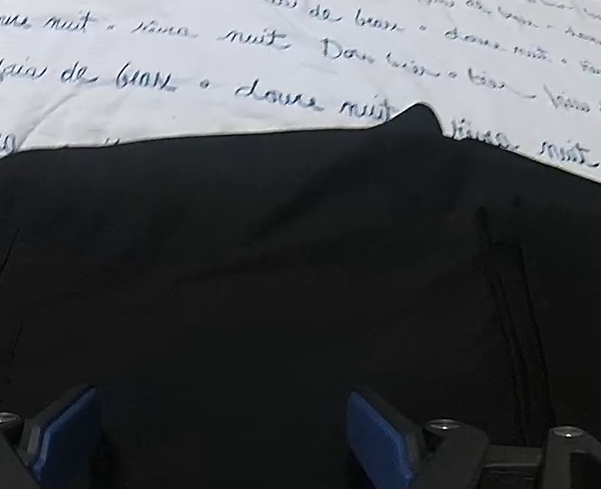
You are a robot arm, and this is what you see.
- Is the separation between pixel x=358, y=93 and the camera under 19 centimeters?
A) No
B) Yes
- A
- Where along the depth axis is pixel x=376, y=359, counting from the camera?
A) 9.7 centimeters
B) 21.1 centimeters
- B
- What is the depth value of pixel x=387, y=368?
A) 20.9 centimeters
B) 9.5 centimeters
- A
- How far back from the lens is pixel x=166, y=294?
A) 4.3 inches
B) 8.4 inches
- B
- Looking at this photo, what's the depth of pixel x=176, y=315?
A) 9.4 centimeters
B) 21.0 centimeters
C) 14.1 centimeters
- B
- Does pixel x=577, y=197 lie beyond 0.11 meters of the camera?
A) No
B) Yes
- B
